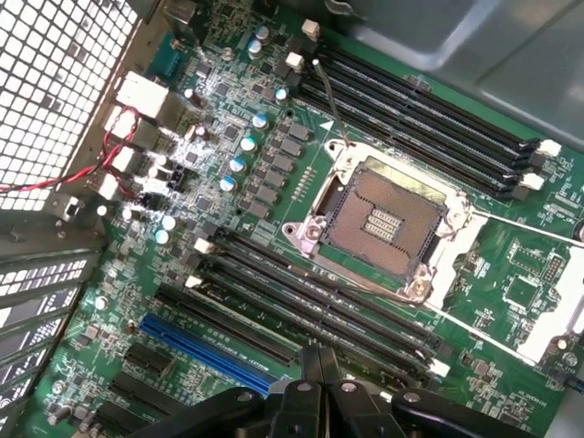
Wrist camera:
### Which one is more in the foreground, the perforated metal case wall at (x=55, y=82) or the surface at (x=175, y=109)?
The perforated metal case wall at (x=55, y=82).

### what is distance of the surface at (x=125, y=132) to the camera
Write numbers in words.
Nineteen centimetres.

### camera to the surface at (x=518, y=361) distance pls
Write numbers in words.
Twenty-one centimetres.

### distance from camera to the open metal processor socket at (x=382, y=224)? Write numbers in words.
Twenty-one centimetres.

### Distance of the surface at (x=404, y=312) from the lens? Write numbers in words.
Twenty-one centimetres.

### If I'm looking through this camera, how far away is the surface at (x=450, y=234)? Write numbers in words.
Twenty-one centimetres.

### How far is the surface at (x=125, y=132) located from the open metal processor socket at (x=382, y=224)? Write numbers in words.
Fifteen centimetres.

